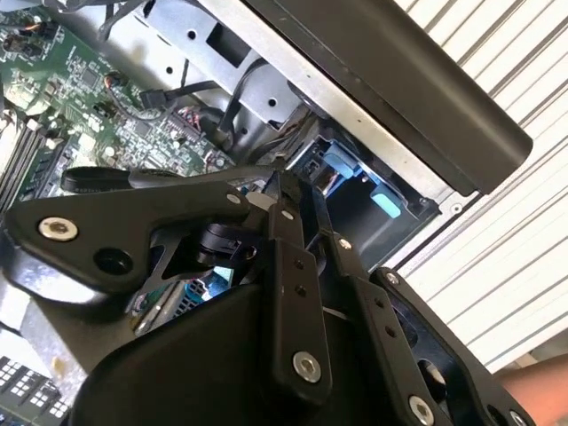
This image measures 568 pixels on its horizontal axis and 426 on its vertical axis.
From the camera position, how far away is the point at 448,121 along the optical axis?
5.71 inches

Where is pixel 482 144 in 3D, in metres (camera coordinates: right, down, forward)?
(0.084, -0.029, 0.147)

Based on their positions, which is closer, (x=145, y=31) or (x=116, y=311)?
(x=116, y=311)

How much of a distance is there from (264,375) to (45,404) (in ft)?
1.282

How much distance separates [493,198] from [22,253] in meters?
0.361

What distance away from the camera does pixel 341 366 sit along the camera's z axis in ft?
0.245

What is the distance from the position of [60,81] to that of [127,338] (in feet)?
1.045

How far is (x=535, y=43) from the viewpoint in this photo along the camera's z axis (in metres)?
0.276

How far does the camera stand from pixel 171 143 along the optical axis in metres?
0.314

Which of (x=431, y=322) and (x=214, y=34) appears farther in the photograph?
(x=214, y=34)

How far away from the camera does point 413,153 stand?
0.153m

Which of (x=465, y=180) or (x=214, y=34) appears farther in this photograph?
(x=214, y=34)

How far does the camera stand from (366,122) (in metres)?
0.149

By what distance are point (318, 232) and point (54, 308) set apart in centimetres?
8.7

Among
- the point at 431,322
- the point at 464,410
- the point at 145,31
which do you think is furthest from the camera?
the point at 145,31

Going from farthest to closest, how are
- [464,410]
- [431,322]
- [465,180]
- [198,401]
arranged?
[465,180] > [431,322] > [464,410] > [198,401]

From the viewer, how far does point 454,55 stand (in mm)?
286

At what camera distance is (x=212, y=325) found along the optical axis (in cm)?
7.1

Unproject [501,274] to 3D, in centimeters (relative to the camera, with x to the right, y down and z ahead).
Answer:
(22.4, 6.4, 35.6)

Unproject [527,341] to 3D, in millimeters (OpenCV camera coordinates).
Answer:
(273, 144, 388)

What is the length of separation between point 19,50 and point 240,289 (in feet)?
1.100

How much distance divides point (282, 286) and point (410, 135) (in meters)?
0.102

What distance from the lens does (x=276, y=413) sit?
0.060m
